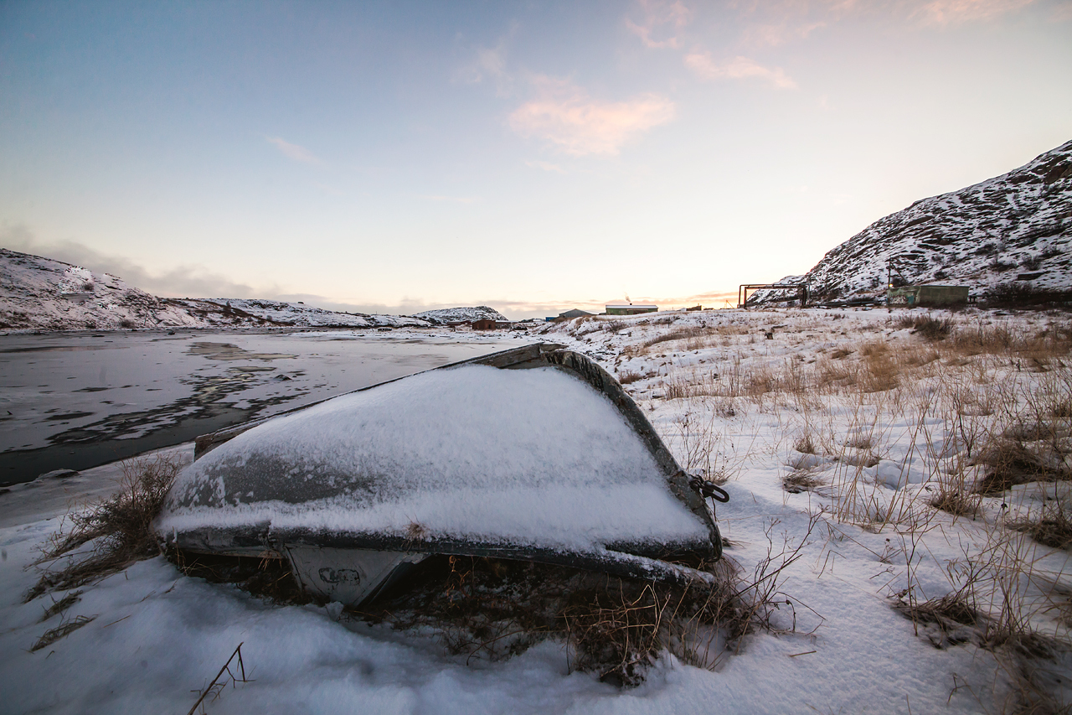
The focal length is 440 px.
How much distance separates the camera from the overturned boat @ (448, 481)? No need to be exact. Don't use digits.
Two hundred centimetres
